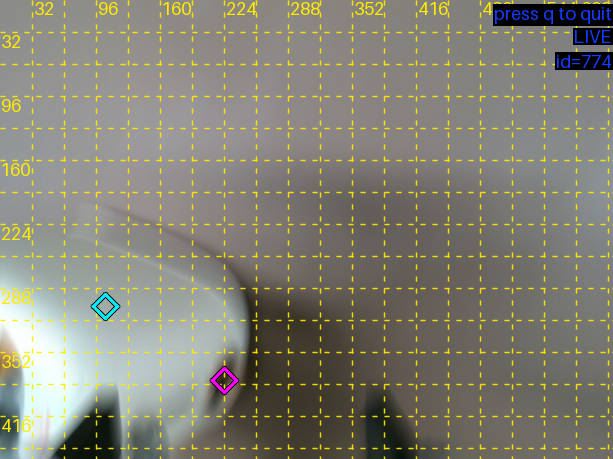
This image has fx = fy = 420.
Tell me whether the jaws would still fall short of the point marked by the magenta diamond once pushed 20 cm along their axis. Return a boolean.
False

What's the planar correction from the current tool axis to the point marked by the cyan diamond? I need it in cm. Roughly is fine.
Left by 9 cm, then up by 1 cm.

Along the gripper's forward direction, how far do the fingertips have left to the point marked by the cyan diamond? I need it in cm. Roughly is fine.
10 cm.

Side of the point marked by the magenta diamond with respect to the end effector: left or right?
Left.

